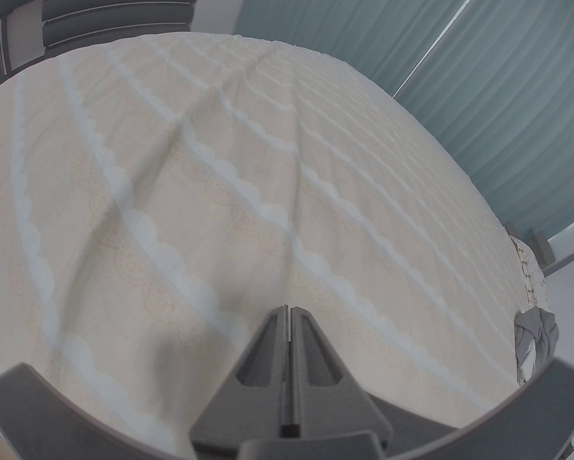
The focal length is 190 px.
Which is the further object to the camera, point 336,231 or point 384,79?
point 384,79

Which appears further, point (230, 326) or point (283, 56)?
point (283, 56)

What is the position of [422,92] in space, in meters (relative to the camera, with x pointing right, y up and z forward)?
(0.894, 0.880, 0.895)

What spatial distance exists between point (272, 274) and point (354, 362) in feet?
0.292

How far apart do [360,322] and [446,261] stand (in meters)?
0.204

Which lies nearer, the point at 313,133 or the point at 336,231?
the point at 336,231

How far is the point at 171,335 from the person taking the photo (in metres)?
0.086

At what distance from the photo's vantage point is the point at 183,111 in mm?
152

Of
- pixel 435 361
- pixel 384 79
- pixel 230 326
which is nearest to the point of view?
pixel 230 326

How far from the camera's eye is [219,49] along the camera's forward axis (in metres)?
0.265

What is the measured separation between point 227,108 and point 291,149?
0.088m

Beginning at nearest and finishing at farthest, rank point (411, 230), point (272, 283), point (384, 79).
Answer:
point (272, 283), point (411, 230), point (384, 79)

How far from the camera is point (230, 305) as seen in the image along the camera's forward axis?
10.6 centimetres

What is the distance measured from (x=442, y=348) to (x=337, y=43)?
168.1 cm

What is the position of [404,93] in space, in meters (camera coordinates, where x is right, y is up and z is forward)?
(0.793, 0.900, 0.969)

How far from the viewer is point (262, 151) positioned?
17.4 centimetres

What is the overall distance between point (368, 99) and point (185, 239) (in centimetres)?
65.7

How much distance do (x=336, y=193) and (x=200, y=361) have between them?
180 mm

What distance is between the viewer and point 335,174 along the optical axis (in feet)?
0.680

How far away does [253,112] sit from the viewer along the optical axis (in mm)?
199

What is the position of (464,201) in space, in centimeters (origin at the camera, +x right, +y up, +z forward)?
(55.7, 7.8, 46.0)

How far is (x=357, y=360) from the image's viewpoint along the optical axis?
12.2 centimetres

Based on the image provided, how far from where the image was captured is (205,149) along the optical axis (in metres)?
0.146
